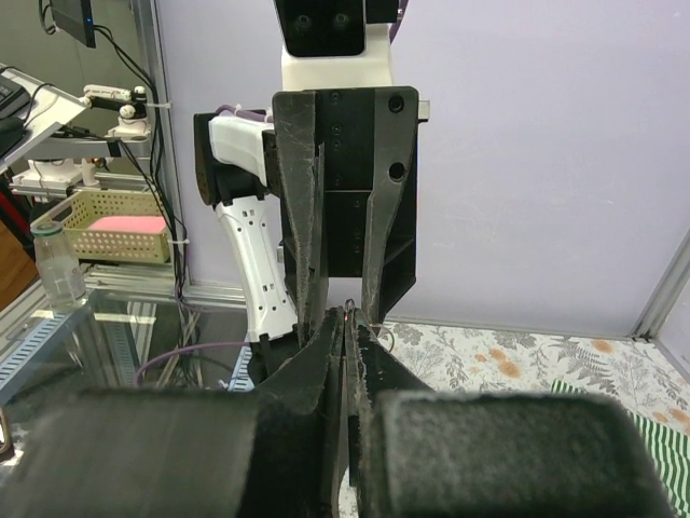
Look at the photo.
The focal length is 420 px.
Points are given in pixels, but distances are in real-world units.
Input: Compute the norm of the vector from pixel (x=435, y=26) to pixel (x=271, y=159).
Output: around 17.5in
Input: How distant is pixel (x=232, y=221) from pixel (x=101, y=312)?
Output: around 18.4in
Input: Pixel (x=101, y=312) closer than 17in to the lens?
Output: no
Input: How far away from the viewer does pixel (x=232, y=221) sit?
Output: around 21.7in
